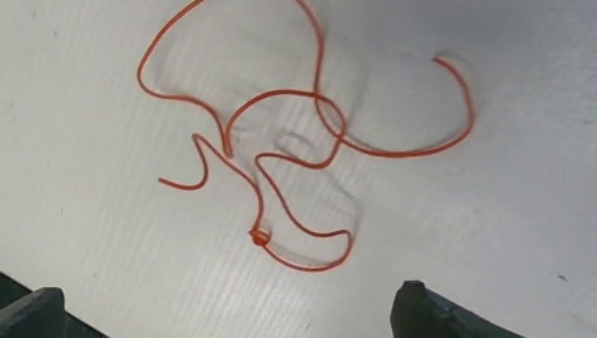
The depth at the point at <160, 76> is twenty-seven centimetres.
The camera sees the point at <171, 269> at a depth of thirty-one centimetres.
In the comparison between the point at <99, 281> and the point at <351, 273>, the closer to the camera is the point at <351, 273>.
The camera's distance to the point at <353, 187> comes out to twenty-six centimetres.
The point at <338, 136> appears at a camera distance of twenty-six centimetres.
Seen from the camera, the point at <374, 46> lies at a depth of twenty-four centimetres.
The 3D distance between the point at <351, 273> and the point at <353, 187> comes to five centimetres.
